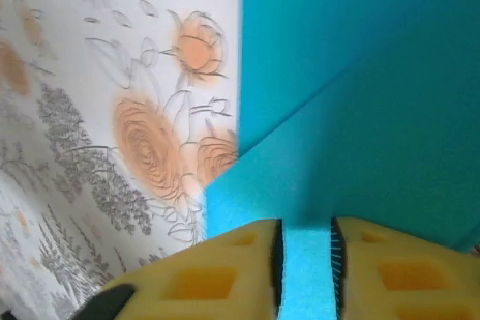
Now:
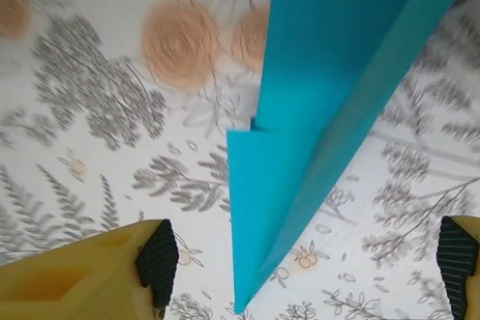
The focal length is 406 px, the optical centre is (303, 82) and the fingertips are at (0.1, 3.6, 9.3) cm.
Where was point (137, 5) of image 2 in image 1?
[101, 91]
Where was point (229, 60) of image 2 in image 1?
[196, 184]
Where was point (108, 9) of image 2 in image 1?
[80, 89]
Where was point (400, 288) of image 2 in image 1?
out of view
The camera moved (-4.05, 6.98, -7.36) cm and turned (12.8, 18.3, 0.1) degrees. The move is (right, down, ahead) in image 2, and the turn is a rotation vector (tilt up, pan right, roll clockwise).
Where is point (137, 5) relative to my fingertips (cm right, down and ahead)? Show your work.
In image 1: (101, 91)
Lens distortion: small
Corrected for the turn = (101, 91) rotated by (-12.8, -18.3, -0.1) degrees = (-112, 200)
Disparity in x = -112 - 137 = -249 px
Pixels from centre = -112 - 303 = -415 px
Depth = (focal length × move right - pixels from centre × move ahead) / disparity = (406 × (-4.05) - (-415) × (-7.36)) / (-249) = (-1644.3 - 3054.4) / (-249) = -4698.7 / (-249) = 18.9 cm
Right of the camera = (x - centre x) × depth / focal length = (137 - 303) × 18.9 / 406 = -7.7 cm
Down from the camera = (y - centre y) × depth / focal length = (5 - 82) × 18.9 / 406 = -3.6 cm
From the fingertips = (right, down, depth) - fingertips = (-7.7, -3.6, 18.9) - (0.1, 3.6, 9.3) = (-7.8, -7.2, 9.6) cm
Between the fingers? no
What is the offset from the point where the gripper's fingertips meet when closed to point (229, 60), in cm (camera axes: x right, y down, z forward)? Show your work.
In image 1: (196, 184)
Lens distortion: small
Corrected for the turn = (196, 184) rotated by (-12.8, -18.3, -0.1) degrees = (19, 316)
Disparity in y = 316 - 60 = 256 px
Pixels from centre = 316 - 82 = 234 px
Depth = (focal length × move down - pixels from centre × move ahead) / disparity = (406 × 6.98 - 234 × (-7.36)) / 256 = (2833.88 - (-1722.24)) / 256 = 4556.12 / 256 = 17.8 cm
Right of the camera = (x - centre x) × depth / focal length = (229 - 303) × 17.8 / 406 = -3.2 cm
Down from the camera = (y - centre y) × depth / focal length = (60 - 82) × 17.8 / 406 = -1.0 cm
From the fingertips = (right, down, depth) - fingertips = (-3.2, -1.0, 17.8) - (0.1, 3.6, 9.3) = (-3.3, -4.6, 8.5) cm
Between the fingers? no
